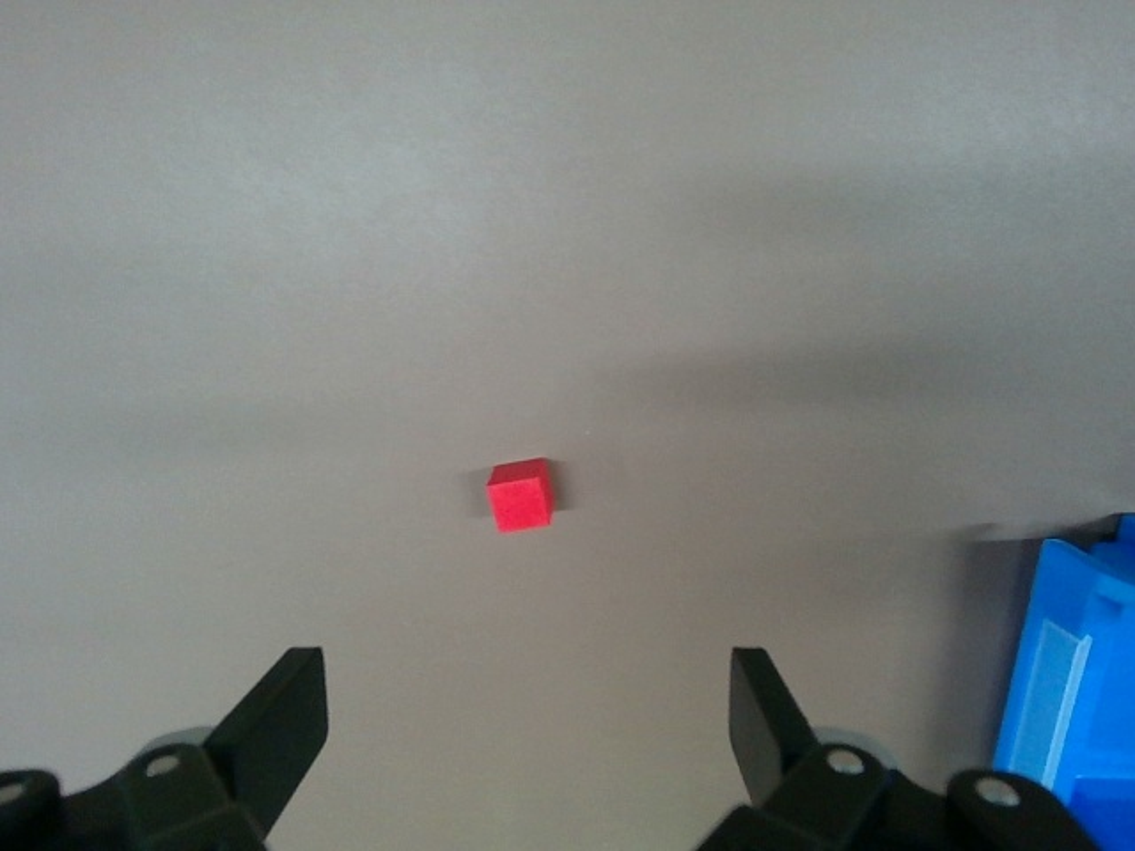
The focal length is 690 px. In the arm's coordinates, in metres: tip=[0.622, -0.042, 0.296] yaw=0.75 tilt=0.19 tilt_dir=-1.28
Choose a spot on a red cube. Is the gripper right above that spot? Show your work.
Red cube: pixel (522, 500)
Spot straight below the gripper: (594, 412)
Offset right in the picture ~ -0.046 m
Offset up in the picture ~ -0.050 m
Picture right, in the arm's axes = (cos(yaw), sin(yaw)) = (cos(0.75), sin(0.75)) = (0.732, 0.682)
Picture up, in the arm's axes = (-sin(yaw), cos(yaw)) = (-0.682, 0.732)
Move = offset right * picture right + offset up * picture up = -0.046 * (0.732, 0.682) + (-0.050) * (-0.682, 0.732) = (0.000, -0.068) m
Target = tip + move = (0.622, -0.042) + (0.000, -0.068) = (0.622, -0.110) m
Length of the move = sqrt(0.000**2 + (-0.068)**2) = 0.068 m
Lined up (within 0.02 m)? 0.068 >= 0.02, so no
